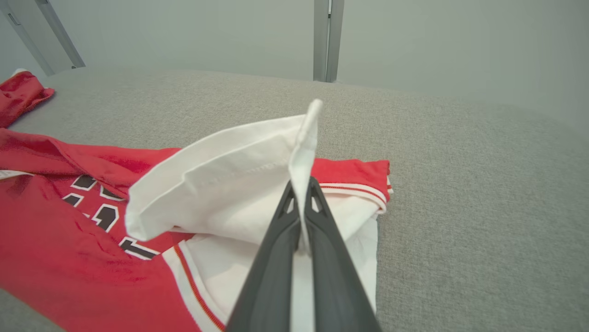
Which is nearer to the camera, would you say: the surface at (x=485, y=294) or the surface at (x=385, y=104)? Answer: surface at (x=485, y=294)
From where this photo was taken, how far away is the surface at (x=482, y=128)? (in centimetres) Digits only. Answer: 26.8
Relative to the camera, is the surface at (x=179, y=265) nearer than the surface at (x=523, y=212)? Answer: Yes.
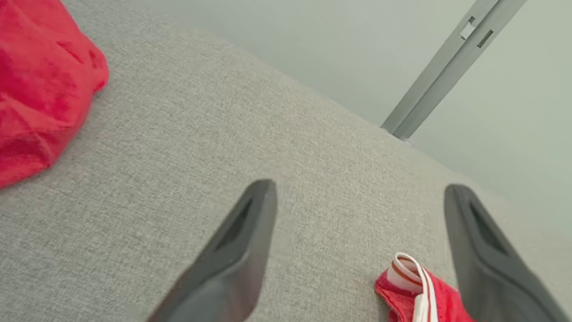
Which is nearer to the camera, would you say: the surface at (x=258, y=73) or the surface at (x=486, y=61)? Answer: surface at (x=258, y=73)
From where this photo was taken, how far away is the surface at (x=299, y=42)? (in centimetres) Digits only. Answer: 70.0
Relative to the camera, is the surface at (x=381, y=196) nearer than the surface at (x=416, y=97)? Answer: Yes.
